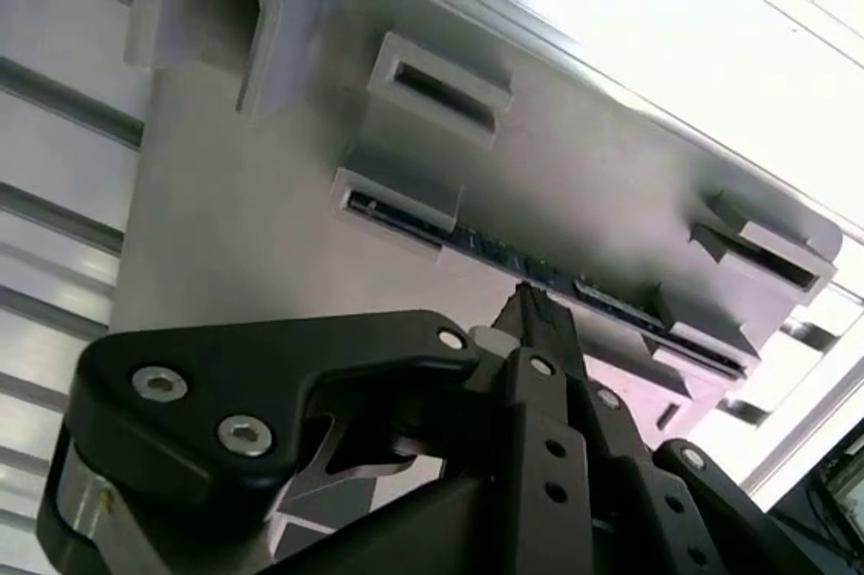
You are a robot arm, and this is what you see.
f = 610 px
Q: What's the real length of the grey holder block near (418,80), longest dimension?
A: About 1.4 in.
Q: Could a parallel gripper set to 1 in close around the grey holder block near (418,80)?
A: Yes.
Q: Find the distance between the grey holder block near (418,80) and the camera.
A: Depth: 6.2 in.
